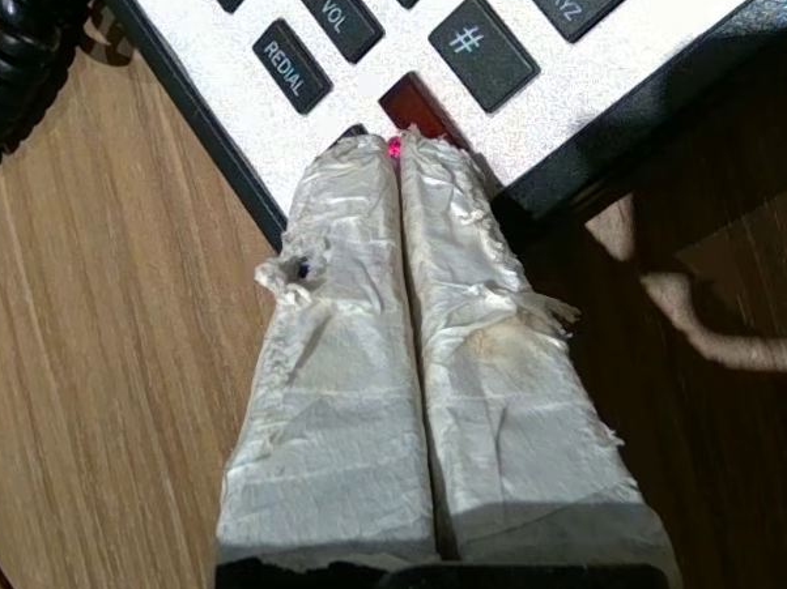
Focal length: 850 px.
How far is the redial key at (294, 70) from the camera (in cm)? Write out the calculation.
Actual span ≈ 1.5 cm
Endpoints: (265, 31), (317, 101)
Span in the image = √((317 − 265)² + (101 − 31)²) = 87 px
Distance from the camera = focal length × actual span ÷ span in the image = 850 × 1.5 ÷ 87 = 14.7 cm
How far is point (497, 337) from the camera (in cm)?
8.9
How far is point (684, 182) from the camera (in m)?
0.146
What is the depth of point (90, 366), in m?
0.210
